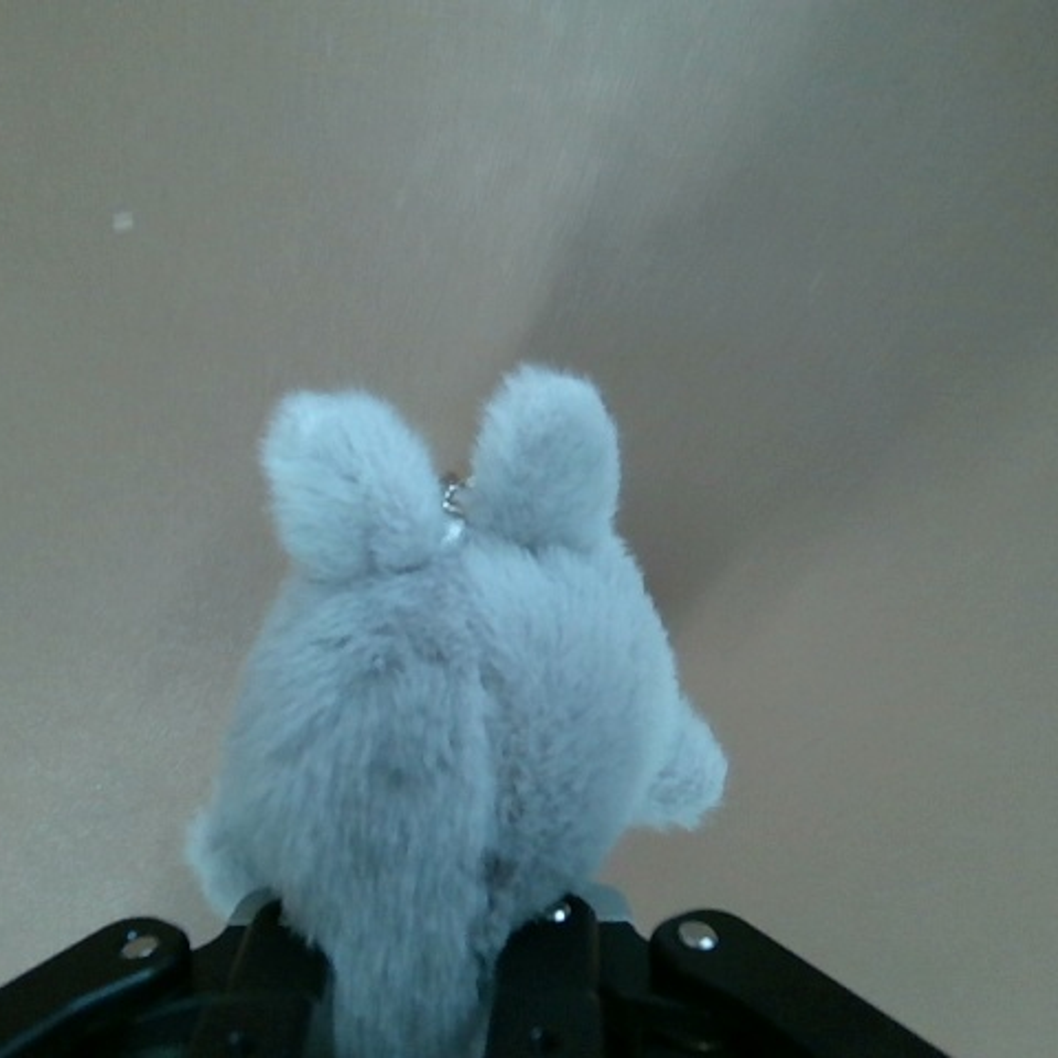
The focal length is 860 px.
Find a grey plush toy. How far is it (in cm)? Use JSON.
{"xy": [461, 717], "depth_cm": 12.5}
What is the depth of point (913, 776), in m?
0.230
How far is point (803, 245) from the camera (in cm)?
20.4
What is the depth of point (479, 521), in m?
0.141
